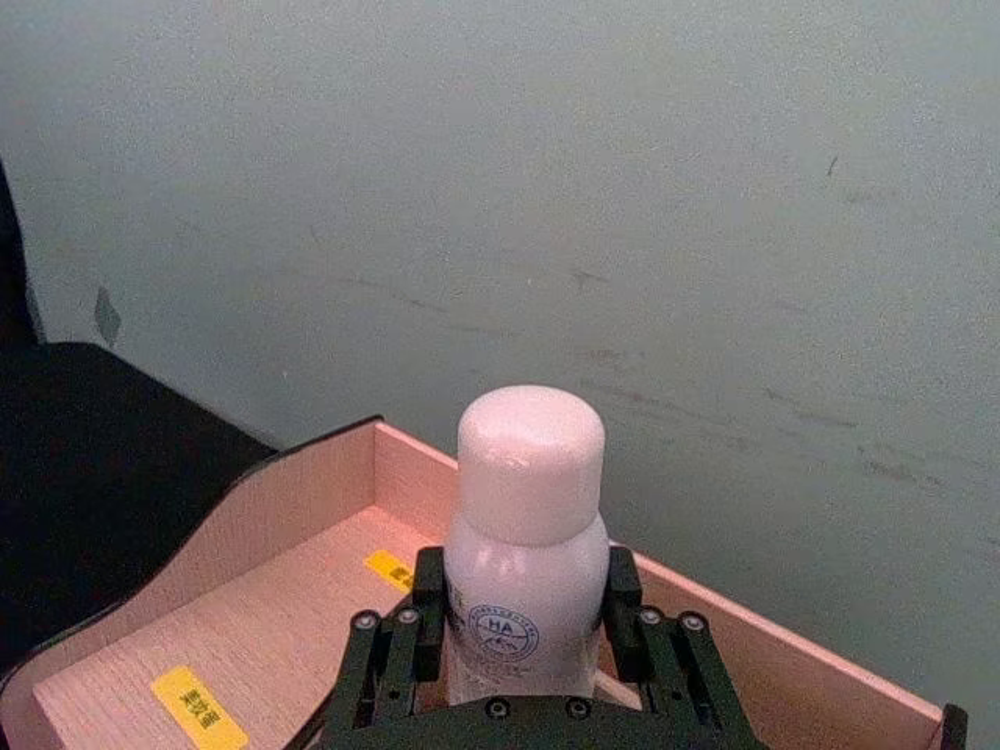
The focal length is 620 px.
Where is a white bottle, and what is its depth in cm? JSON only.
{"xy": [525, 547], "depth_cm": 13.5}
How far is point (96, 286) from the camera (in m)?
0.708
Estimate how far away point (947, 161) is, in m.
0.223
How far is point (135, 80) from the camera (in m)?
0.531
